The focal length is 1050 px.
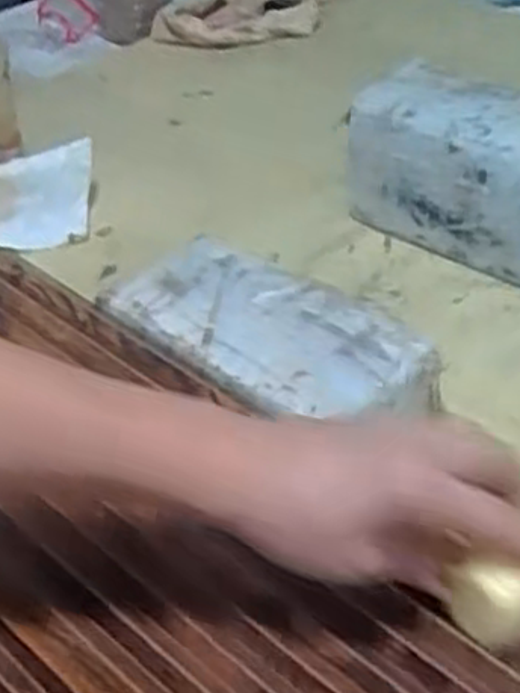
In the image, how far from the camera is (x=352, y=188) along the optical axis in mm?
821

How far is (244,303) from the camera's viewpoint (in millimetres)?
656

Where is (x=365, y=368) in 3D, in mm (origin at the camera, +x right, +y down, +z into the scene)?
(61, 13, 612)

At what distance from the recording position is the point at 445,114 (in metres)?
0.75

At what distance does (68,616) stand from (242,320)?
8.98 inches

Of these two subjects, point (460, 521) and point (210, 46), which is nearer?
point (460, 521)

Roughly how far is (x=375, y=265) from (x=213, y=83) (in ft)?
1.12

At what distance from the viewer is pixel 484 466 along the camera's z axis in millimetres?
439

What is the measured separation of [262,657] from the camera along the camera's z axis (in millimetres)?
466

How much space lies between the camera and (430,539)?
468 millimetres

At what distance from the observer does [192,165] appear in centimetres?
95.3

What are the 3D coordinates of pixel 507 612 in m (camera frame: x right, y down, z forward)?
(0.105, 0.113, 0.448)

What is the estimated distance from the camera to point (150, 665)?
0.46 meters

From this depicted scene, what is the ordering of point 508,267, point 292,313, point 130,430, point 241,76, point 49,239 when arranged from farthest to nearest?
point 241,76 > point 49,239 > point 508,267 > point 292,313 > point 130,430

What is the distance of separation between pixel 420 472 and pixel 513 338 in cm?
31.0

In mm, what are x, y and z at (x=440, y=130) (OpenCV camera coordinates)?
(127, -151, 744)

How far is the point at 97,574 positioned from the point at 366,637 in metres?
0.13

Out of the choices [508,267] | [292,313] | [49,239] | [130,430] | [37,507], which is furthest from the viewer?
[49,239]

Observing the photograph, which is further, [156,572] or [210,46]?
[210,46]

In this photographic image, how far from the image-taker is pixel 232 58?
108.1cm

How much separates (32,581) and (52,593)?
13 mm

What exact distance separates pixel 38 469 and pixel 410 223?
0.44m

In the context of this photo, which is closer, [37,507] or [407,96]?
[37,507]
